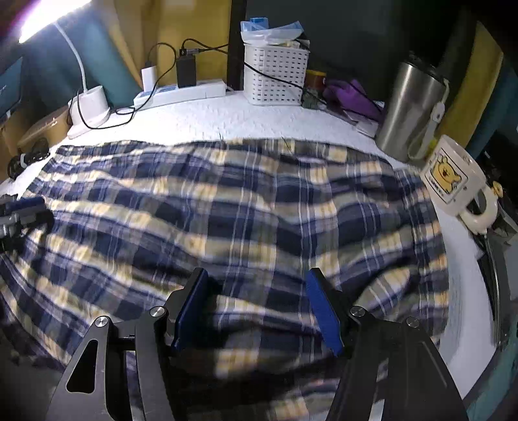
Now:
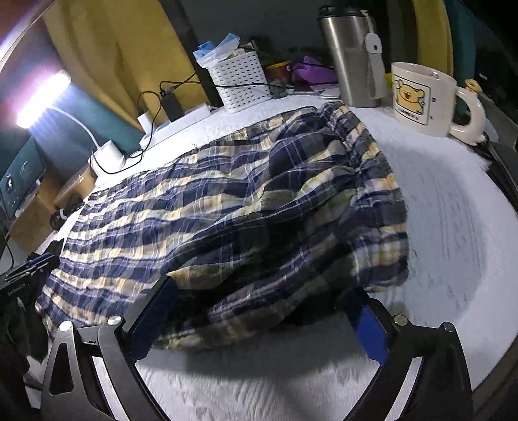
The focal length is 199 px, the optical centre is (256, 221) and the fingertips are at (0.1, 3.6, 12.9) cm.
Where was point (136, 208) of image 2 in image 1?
[126, 200]
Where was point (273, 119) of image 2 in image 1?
[335, 149]
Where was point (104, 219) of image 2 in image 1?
[72, 191]
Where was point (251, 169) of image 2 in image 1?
[308, 218]
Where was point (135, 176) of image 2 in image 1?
[123, 144]
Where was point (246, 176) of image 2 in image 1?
[298, 222]
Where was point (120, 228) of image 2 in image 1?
[94, 217]
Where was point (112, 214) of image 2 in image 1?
[84, 189]
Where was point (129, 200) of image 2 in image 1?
[112, 179]
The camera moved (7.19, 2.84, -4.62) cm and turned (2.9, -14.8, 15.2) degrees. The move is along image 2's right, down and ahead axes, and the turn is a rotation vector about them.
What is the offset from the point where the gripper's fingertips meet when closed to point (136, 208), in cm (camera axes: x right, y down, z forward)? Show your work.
Match in image 1: (126, 200)
Lens distortion: noticeable, but triangulation still works here
Corrected for the turn = (126, 200) rotated by (-2.9, 14.8, -15.2) degrees = (190, 236)
Shift in x = 190 - 136 = 54 px
Pixels from centre = 190 - 256 = -66 px
Depth = (focal length · move right - pixels from centre · move ahead) / shift = (199 · 7.19 - (-66) · (-4.62)) / 54 = (1430.81 - 304.92) / 54 = 1125.89 / 54 = 20.8 cm
Right of the camera ≈ -14.6 cm
Down from the camera ≈ -1.6 cm
From the fingertips = (right, down, depth) - fingertips = (-14.6, -1.6, 20.8) - (0.1, 3.6, 12.9) = (-14.7, -5.2, 7.9) cm
Would closing now pinch that exact spot? no
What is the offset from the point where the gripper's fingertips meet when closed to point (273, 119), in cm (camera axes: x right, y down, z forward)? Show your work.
Match in image 1: (335, 149)
Lens distortion: noticeable, but triangulation still works here
Corrected for the turn = (335, 149) rotated by (-2.9, 14.8, -15.2) degrees = (375, 124)
Shift in x = 375 - 273 = 102 px
Pixels from centre = 375 - 256 = 119 px
Depth = (focal length · move right - pixels from centre · move ahead) / shift = (199 · 7.19 - 119 · (-4.62)) / 102 = (1430.81 - (-549.78)) / 102 = 1980.59 / 102 = 19.4 cm
Right of the camera ≈ 1.8 cm
Down from the camera ≈ -11.0 cm
From the fingertips = (right, down, depth) - fingertips = (1.8, -11.0, 19.4) - (0.1, 3.6, 12.9) = (1.7, -14.6, 6.5) cm
Would closing now pinch that exact spot? no
